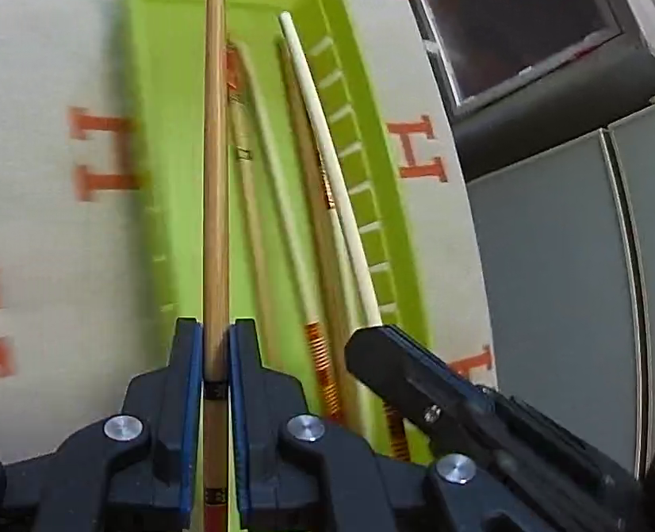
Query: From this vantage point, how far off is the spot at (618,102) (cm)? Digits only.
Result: 52.5
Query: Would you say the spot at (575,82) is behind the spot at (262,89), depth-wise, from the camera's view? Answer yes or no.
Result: yes
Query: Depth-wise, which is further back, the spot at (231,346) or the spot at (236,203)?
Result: spot at (236,203)
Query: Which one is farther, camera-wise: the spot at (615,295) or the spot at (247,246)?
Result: spot at (615,295)
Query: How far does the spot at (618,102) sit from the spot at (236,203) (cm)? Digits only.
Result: 55.0
